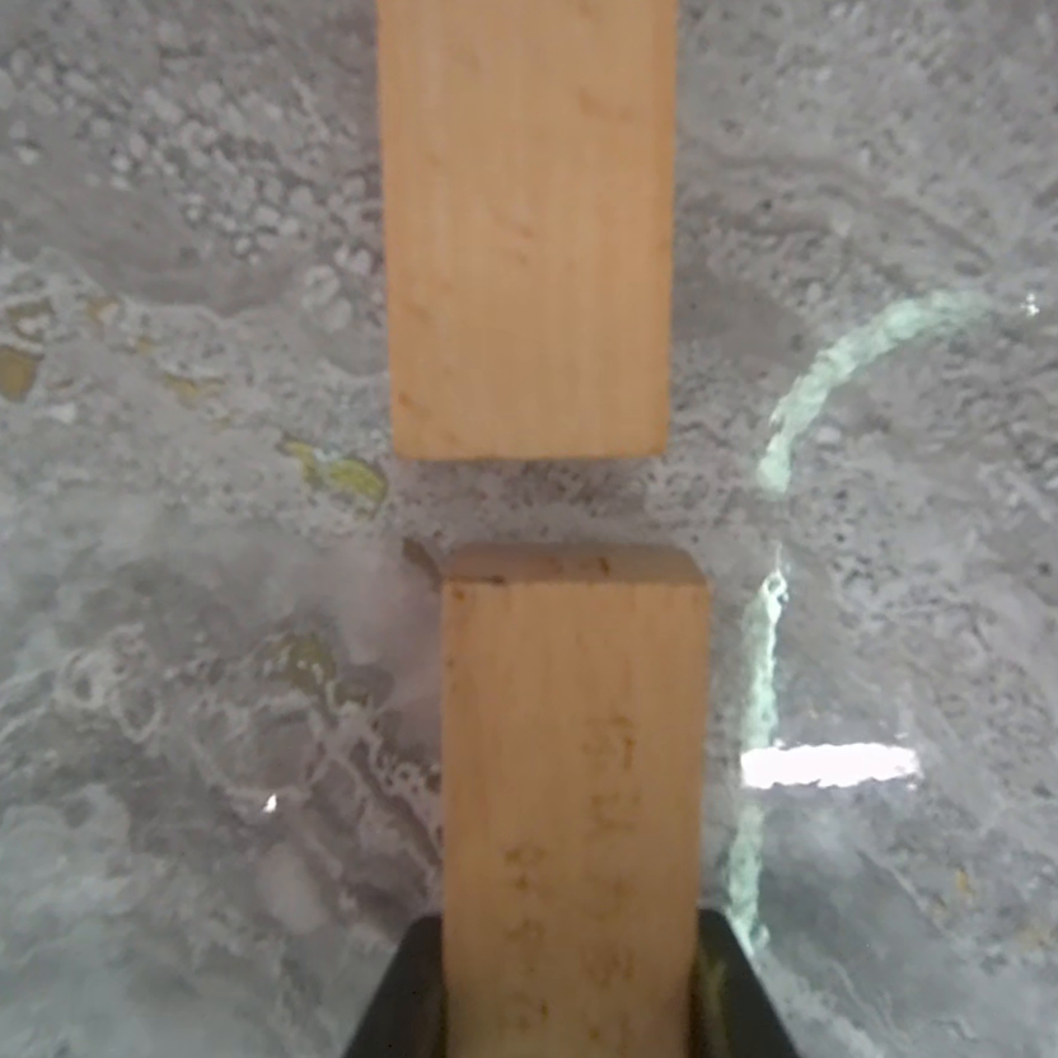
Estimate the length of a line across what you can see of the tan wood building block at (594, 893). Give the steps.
Physical size ≈ 2.4 cm
Edge pixels: (444, 893), (698, 893)
Apparent size = 698 − 444 = 254 px
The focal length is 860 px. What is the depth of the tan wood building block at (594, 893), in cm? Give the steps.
Distance from the camera = focal length × physical size ÷ apparent size = 860 × 2.4 ÷ 254 = 8.1 cm
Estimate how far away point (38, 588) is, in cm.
8.9
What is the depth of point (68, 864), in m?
0.094
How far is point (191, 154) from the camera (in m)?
0.082
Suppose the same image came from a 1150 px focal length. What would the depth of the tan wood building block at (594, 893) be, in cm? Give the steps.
Distance from the camera = focal length × physical size ÷ apparent size = 1150 × 2.4 ÷ 254 = 10.9 cm
